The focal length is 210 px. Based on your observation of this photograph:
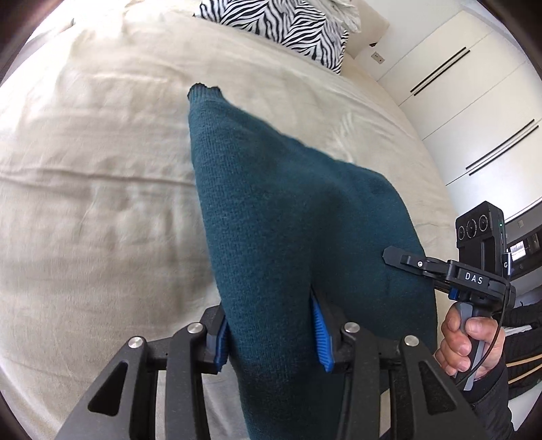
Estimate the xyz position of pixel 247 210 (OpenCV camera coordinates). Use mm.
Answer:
(-11, -11, 98)

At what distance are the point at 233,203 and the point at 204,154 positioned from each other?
0.034 meters

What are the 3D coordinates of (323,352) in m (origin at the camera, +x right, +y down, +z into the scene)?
(0.021, 0.047, 0.071)

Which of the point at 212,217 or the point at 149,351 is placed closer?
the point at 149,351

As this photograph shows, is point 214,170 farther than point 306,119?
No

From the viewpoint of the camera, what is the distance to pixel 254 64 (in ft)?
1.003

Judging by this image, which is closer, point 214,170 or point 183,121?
point 214,170

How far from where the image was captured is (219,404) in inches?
4.05

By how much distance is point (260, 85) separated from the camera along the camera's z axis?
272mm

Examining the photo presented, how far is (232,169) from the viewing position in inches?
3.99

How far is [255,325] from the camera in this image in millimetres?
85

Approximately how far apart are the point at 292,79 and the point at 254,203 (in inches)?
15.55

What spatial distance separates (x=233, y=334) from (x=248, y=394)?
0.033 meters

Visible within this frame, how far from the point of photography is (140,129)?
149 mm

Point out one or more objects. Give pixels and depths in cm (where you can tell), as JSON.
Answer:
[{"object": "zebra pillow", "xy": [284, 26]}, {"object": "bed", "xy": [101, 189], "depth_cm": 11.6}, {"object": "teal sweater", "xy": [291, 216]}]

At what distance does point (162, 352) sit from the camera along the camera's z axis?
62 millimetres

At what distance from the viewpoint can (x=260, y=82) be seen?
0.277m
